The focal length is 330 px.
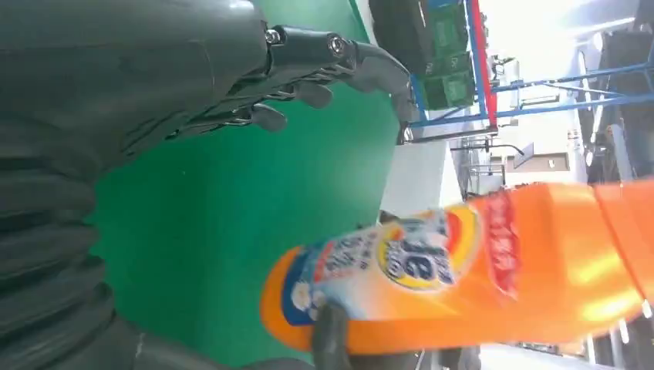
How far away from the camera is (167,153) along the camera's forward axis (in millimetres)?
295

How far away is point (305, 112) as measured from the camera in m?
0.524

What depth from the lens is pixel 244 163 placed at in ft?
1.267

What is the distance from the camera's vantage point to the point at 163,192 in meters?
0.291

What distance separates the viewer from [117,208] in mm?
254

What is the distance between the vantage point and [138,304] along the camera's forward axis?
27.0 centimetres

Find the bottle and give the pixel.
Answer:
(463, 270)

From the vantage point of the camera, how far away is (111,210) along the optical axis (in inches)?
9.83

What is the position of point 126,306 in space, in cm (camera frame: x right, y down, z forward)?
(-16.3, 9.6, 26.1)

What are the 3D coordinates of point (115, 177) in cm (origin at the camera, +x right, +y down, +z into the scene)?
(-16.5, -0.7, 25.1)

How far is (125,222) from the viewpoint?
0.259 m
